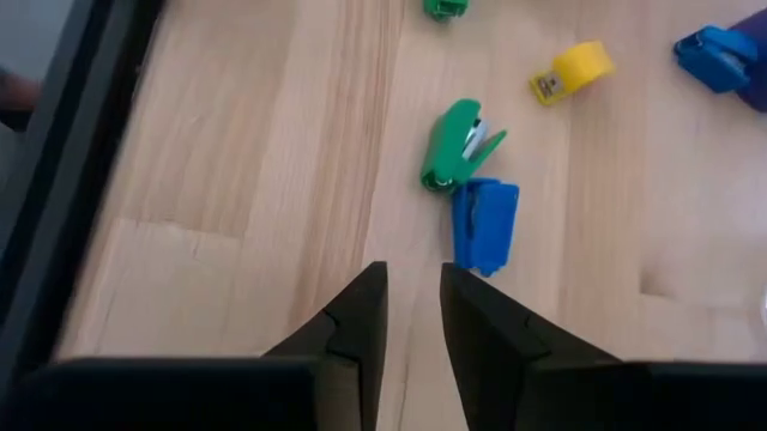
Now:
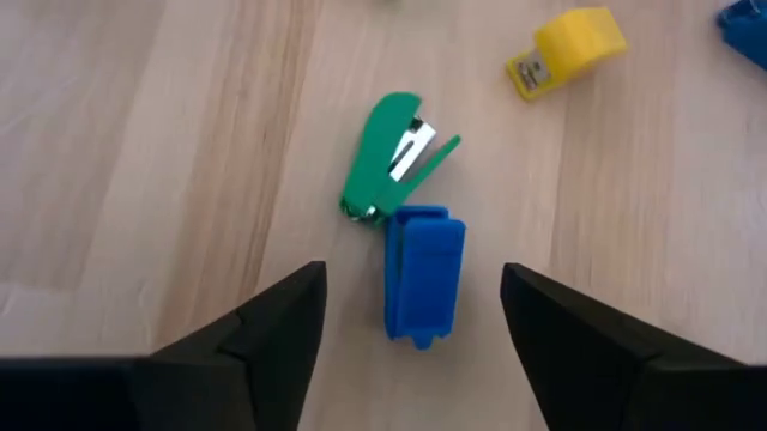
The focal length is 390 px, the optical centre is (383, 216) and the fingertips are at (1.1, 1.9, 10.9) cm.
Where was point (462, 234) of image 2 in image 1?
[517, 194]
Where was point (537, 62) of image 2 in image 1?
[553, 79]
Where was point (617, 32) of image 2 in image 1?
[608, 59]
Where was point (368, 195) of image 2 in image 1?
[449, 170]
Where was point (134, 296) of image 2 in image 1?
[283, 243]
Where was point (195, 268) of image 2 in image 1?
[323, 224]
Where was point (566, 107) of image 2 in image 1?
[571, 110]
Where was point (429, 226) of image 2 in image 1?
[497, 189]
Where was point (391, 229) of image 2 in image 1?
[462, 194]
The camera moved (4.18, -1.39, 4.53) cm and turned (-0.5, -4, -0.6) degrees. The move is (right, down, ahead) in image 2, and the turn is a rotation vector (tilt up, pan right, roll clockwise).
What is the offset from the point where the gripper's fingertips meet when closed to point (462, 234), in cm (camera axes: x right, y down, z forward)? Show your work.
In image 1: (517, 194)
Lens distortion: small
With the camera's turn undone = (517, 194) rotated by (0.5, 4, 0.6) degrees = (549, 192)
Shift in x = 549 − 462 = 87 px
Pixels from centre = 549 − 383 = 166 px
Depth = (focal length × move right − pixels from centre × move ahead) ÷ shift = (390 × 4.18 − 166 × 4.53) ÷ 87 = (1630.2 − 751.98) ÷ 87 = 878.22 ÷ 87 = 10.1 cm
Right of the camera = (x − centre x) × depth ÷ focal length = (462 − 383) × 10.1 ÷ 390 = 2.0 cm
Down from the camera = (y − centre y) × depth ÷ focal length = (234 − 216) × 10.1 ÷ 390 = 0.5 cm
From the fingertips = (right, down, depth) − fingertips = (2.0, 0.5, 10.1) − (1.1, 1.9, 10.9) = (0.9, -1.4, -0.8) cm
Between the fingers? maybe
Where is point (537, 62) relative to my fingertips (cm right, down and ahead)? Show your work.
In image 1: (553, 79)
Lens distortion: small
With the camera's turn undone = (553, 79) rotated by (0.5, 4, 0.6) degrees = (589, 72)
Shift in x = 589 − 537 = 52 px
Pixels from centre = 589 − 383 = 206 px
Depth = (focal length × move right − pixels from centre × move ahead) ÷ shift = (390 × 4.18 − 206 × 4.53) ÷ 52 = (1630.2 − 933.18) ÷ 52 = 697.02 ÷ 52 = 13.4 cm
Right of the camera = (x − centre x) × depth ÷ focal length = (537 − 383) × 13.4 ÷ 390 = 5.3 cm
Down from the camera = (y − centre y) × depth ÷ focal length = (62 − 216) × 13.4 ÷ 390 = -5.3 cm
From the fingertips = (right, down, depth) − fingertips = (5.3, -5.3, 13.4) − (1.1, 1.9, 10.9) = (4.2, -7.2, 2.5) cm
Between the fingers? no
